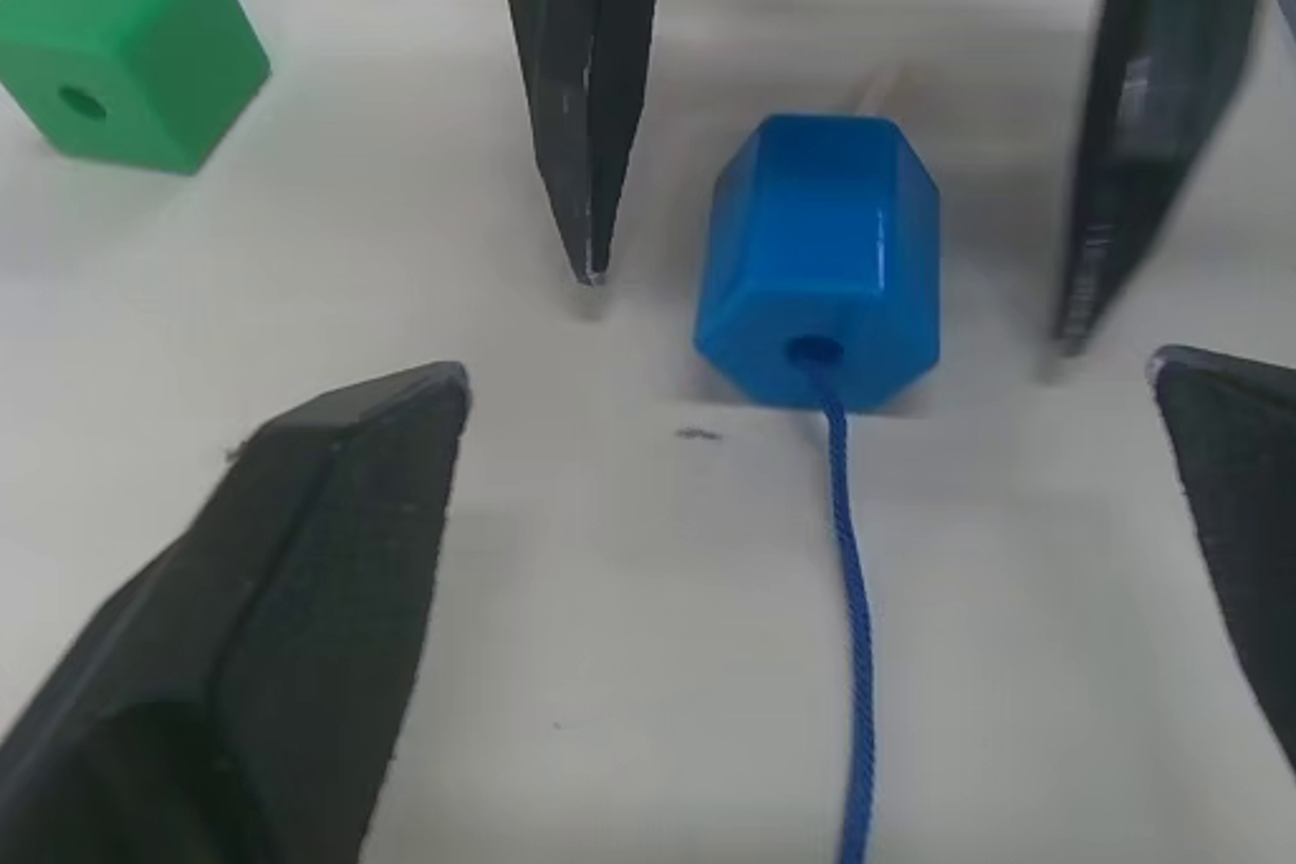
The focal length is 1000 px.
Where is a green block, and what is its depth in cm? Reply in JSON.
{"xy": [125, 44], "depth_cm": 15.3}
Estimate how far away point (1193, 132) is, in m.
0.121
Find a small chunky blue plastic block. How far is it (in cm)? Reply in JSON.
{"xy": [827, 208], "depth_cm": 12.5}
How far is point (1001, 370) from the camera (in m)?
0.144
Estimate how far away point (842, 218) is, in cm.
12.4
